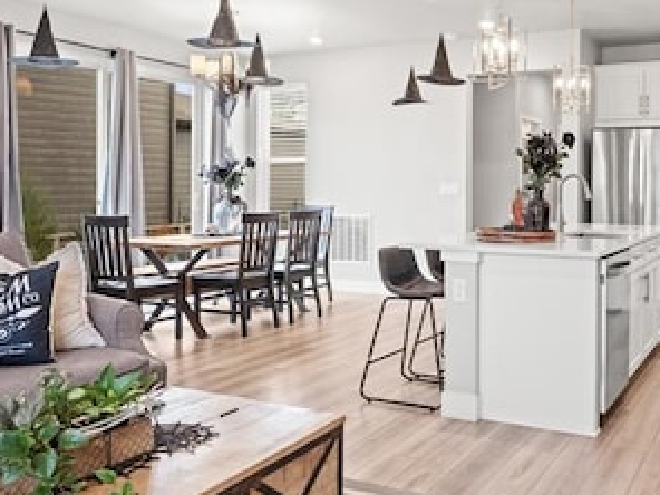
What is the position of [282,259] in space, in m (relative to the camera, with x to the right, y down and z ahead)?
(-0.42, 0.10, 6.93)

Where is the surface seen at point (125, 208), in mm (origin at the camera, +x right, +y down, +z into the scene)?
(-1979, -426, 7455)

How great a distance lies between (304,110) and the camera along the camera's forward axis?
8.59 m

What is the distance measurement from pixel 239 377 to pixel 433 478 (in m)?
1.94

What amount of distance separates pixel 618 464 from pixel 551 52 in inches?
190

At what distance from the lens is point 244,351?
540cm

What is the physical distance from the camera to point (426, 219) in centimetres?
769

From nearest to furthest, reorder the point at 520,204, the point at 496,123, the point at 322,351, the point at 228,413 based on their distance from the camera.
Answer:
the point at 228,413 → the point at 520,204 → the point at 322,351 → the point at 496,123

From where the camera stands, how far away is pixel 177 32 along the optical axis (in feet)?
25.0

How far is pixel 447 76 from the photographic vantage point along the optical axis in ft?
14.6

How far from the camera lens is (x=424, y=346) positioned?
529 cm

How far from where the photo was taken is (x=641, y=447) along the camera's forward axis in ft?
10.3

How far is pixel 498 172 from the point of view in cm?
800

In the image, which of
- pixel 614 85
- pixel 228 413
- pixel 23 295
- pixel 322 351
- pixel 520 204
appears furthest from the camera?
pixel 614 85

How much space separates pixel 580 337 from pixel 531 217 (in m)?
0.79

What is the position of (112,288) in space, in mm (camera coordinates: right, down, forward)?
(-1586, 286, 5700)

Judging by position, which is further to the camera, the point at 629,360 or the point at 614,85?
the point at 614,85

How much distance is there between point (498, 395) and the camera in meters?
3.59

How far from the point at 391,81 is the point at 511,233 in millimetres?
4523

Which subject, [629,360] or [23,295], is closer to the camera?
[23,295]

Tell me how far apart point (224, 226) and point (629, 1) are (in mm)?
4380

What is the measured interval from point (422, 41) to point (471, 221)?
2134 mm
